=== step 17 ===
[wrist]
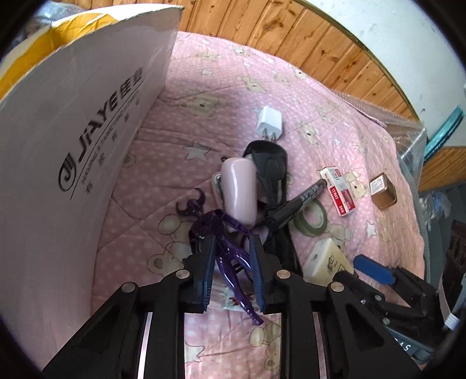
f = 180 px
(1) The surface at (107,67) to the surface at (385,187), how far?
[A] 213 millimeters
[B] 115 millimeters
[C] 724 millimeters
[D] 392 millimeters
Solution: D
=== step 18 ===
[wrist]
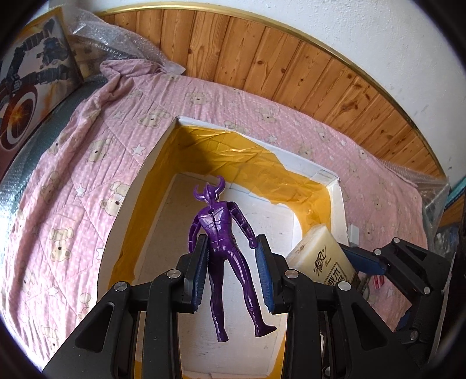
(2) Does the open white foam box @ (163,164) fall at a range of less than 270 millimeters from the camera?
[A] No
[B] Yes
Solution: B
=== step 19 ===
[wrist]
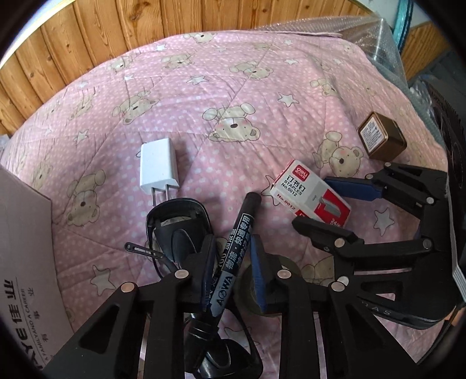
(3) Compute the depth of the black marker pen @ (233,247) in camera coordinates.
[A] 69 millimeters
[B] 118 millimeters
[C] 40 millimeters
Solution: B
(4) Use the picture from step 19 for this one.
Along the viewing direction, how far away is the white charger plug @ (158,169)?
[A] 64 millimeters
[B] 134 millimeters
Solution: B
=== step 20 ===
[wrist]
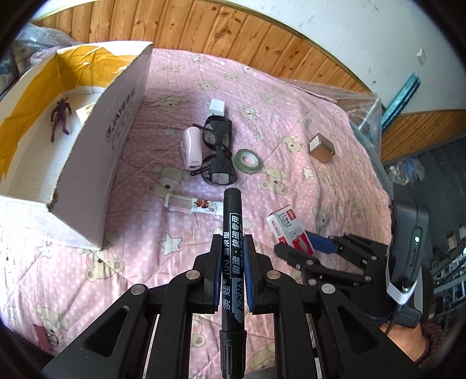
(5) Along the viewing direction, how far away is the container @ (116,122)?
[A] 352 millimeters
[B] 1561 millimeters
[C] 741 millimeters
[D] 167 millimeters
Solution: D
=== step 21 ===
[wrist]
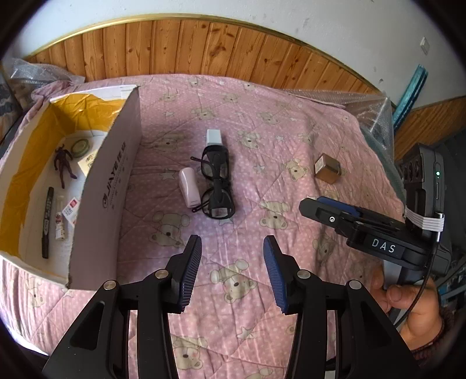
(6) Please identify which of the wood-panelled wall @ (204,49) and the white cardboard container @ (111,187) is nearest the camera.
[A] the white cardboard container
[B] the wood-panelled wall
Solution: A
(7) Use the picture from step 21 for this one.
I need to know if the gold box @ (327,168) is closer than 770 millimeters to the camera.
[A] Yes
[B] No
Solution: A
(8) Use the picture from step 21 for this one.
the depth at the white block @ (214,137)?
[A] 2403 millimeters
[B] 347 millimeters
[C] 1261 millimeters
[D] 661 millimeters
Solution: B
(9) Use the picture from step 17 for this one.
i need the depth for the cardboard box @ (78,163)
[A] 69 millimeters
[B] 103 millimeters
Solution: A
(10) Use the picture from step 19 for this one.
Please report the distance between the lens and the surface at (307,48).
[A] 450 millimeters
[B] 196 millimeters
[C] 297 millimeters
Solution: C
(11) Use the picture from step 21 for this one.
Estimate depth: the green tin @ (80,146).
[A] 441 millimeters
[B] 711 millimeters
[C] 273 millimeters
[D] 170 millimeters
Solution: C
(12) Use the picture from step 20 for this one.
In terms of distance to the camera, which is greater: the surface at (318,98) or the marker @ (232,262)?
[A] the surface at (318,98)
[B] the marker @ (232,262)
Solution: A
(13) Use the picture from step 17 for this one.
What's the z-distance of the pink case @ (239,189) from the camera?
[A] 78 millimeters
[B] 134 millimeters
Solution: B
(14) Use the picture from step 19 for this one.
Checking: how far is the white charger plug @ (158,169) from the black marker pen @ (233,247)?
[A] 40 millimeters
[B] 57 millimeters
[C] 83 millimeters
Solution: C
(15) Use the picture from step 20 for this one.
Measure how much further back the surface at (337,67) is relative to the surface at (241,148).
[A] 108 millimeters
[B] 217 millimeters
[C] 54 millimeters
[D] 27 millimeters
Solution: B
